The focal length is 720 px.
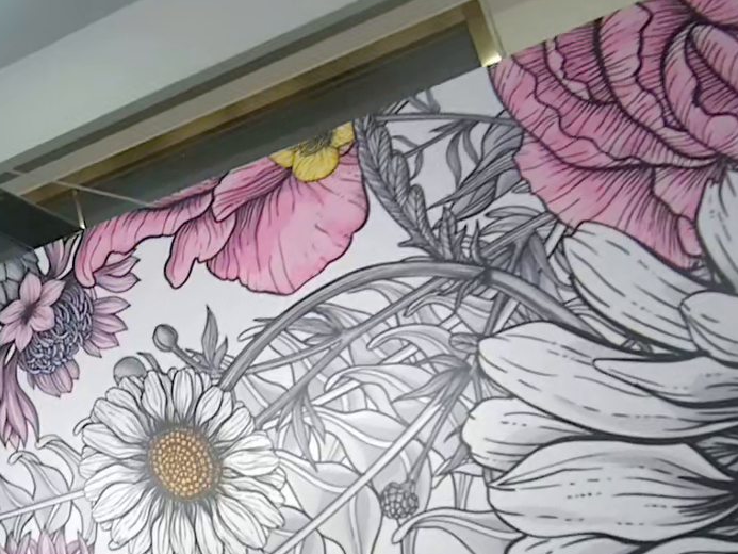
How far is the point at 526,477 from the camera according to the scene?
0.400 metres

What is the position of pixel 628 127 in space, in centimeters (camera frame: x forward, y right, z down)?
(43.8, 12.2, -6.9)

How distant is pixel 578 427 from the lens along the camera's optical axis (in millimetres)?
405

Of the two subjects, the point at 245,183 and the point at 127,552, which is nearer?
the point at 127,552

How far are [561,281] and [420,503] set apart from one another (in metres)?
0.130

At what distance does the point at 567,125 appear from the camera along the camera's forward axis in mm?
440

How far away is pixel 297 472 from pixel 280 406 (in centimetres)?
3.6

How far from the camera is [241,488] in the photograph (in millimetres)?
403

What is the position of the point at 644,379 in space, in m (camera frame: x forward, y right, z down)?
(0.409, 0.126, 0.050)

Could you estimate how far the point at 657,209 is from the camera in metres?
0.427

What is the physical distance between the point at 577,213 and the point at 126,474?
282mm

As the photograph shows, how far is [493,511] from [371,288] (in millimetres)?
127

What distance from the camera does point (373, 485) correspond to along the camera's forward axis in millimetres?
401

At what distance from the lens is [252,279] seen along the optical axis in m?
0.430

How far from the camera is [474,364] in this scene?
0.413 meters

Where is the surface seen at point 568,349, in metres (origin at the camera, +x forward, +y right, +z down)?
(0.413, 0.094, 0.037)

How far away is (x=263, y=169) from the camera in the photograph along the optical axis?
0.444 m

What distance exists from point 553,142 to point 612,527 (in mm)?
188

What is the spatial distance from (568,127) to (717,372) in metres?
0.135
